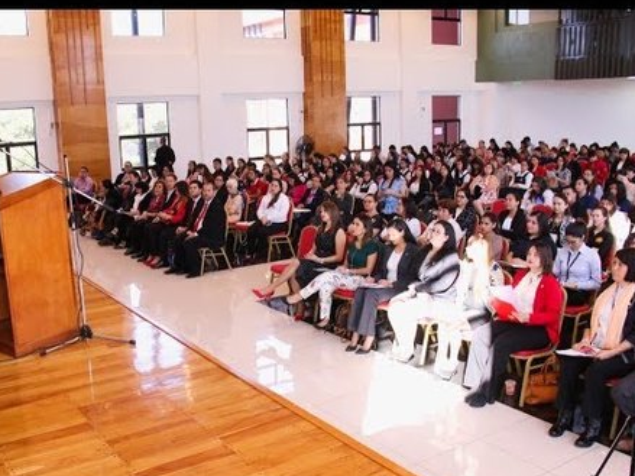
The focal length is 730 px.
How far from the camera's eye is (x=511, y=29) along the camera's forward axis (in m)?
18.4

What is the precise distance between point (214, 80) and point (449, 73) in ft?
22.0

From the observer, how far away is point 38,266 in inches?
178

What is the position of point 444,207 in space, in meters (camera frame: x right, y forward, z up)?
(1.19, 6.96, 0.28)

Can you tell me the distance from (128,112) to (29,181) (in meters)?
10.0

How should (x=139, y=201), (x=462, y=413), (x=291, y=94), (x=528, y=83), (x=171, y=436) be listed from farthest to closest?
(x=528, y=83) → (x=291, y=94) → (x=139, y=201) → (x=462, y=413) → (x=171, y=436)

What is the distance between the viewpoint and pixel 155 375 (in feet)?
14.8

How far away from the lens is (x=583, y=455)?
4027mm

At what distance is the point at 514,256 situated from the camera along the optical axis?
22.6 ft

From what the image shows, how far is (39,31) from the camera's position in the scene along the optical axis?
1300 centimetres

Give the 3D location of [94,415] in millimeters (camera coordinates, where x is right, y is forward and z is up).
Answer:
(-1200, 3882, -958)

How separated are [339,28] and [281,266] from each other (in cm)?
1023

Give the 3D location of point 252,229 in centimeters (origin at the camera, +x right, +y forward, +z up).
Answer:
(-82, 923, 11)

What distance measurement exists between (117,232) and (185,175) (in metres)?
4.68

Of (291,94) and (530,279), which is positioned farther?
(291,94)

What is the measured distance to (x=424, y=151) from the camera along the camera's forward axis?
49.6ft

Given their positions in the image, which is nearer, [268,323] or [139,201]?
[268,323]

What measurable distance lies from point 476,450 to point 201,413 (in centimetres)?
151

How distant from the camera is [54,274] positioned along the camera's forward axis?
15.2 ft

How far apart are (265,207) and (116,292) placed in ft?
8.86

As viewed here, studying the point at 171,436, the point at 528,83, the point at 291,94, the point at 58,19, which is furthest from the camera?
the point at 528,83

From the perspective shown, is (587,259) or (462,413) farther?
(587,259)

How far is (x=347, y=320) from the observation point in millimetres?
5949
